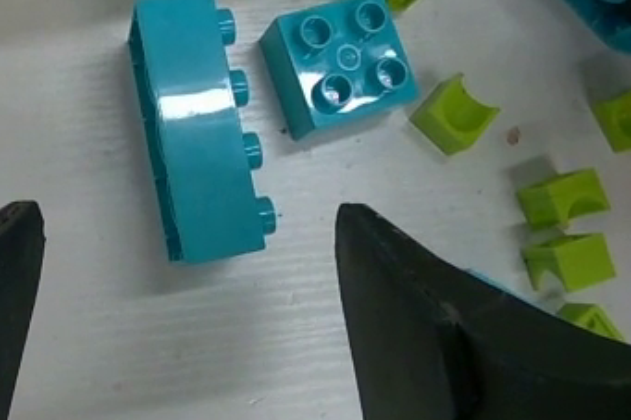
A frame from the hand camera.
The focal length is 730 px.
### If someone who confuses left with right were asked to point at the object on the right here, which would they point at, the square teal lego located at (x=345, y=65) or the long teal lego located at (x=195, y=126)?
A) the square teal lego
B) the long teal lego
B

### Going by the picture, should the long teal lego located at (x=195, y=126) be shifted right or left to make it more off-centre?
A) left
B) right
A

